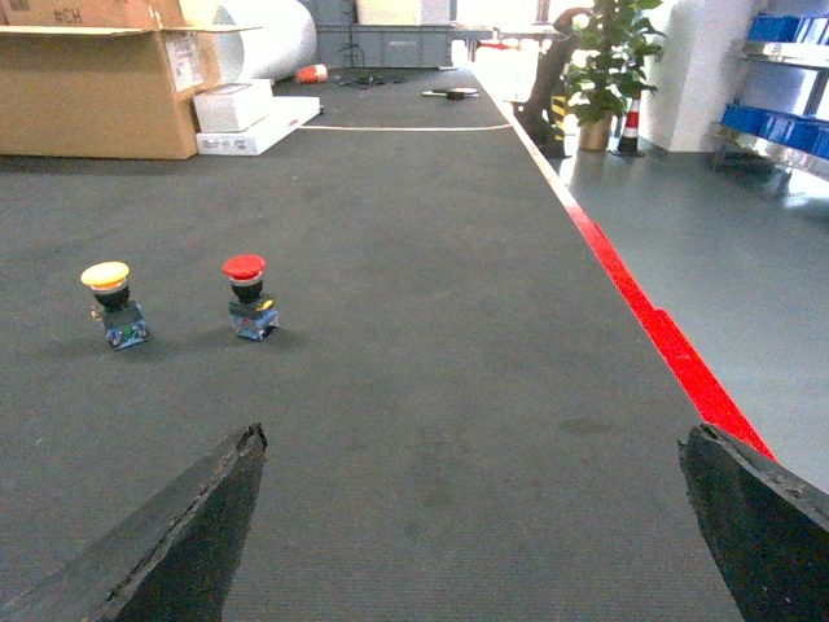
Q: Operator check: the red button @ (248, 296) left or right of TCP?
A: Left
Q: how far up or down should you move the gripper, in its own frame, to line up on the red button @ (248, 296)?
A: 15.5 cm down
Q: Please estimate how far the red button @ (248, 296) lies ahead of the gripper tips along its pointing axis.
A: ~36.1 cm
